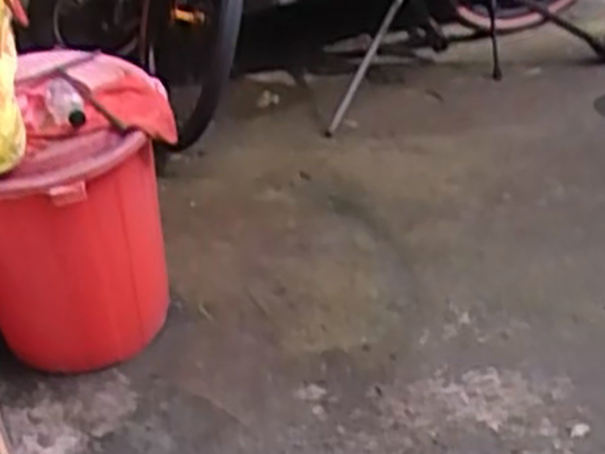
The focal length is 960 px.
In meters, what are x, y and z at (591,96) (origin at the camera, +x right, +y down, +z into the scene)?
(0.784, -0.355, 2.641)

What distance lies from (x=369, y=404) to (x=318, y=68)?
4.314 feet

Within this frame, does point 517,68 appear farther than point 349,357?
Yes

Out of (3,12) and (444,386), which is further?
(444,386)

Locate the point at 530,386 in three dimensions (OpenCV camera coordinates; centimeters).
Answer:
(43.6, 30.5, 184.3)

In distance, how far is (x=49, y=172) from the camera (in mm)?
1574

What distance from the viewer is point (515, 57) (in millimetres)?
2861

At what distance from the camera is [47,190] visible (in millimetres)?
1564

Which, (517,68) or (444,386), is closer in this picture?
(444,386)

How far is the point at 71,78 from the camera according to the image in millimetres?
1741

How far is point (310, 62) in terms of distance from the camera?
2860mm

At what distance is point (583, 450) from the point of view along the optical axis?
1.76 meters

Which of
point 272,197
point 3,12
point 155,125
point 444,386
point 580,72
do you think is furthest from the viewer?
point 580,72

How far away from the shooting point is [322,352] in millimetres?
1986

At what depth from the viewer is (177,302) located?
2.14 meters

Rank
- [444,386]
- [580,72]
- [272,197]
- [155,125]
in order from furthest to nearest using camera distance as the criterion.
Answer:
[580,72]
[272,197]
[444,386]
[155,125]

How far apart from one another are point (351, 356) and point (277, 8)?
105.1 cm

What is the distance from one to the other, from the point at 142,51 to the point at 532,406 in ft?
4.22

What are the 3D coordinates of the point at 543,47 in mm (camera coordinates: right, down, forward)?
(686, -509, 2759)

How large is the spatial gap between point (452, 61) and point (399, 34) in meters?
0.22

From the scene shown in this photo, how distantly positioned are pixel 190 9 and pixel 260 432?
1171 millimetres

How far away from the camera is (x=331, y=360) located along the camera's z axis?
197.5 cm

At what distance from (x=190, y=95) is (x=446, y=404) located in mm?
1022
